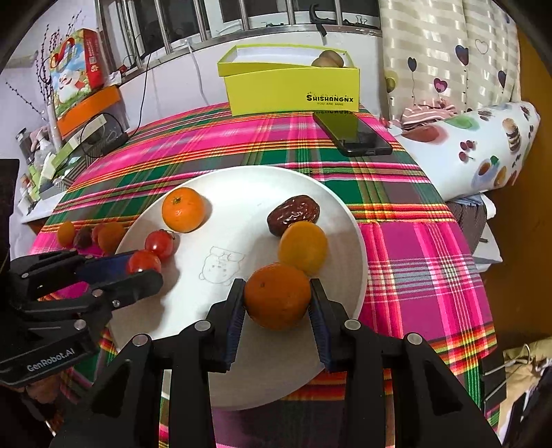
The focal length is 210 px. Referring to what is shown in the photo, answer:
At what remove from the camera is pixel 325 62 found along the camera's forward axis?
1.023 ft

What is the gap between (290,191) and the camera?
17.9 cm

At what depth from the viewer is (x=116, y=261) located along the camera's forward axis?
12.9 cm

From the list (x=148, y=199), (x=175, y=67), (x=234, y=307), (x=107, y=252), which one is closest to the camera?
(x=234, y=307)

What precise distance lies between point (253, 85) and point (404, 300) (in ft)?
1.39

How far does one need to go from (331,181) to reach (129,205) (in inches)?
10.18

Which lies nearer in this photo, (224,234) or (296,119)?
(224,234)

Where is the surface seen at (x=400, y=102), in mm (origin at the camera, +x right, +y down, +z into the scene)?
(369, -377, 456)

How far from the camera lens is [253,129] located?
1.097 ft

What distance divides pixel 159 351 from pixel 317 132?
326 millimetres

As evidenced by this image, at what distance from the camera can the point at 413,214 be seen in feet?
0.55

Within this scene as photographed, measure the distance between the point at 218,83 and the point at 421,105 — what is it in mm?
642

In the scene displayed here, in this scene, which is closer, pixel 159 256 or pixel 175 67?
pixel 159 256

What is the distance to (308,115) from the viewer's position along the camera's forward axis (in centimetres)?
35.9

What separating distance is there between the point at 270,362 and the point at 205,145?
322mm

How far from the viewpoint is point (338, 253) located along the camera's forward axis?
5.40 inches

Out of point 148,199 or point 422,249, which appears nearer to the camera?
point 422,249

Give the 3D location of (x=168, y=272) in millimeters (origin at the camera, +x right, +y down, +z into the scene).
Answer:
(-86, 34, 155)

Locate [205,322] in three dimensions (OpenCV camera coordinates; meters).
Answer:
(-0.029, 0.038, 0.079)

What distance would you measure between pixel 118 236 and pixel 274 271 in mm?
172

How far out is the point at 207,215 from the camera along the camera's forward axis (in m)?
0.19

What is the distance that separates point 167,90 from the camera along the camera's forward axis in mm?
564

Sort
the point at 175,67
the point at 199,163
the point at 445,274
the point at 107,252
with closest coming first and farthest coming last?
the point at 445,274, the point at 107,252, the point at 199,163, the point at 175,67
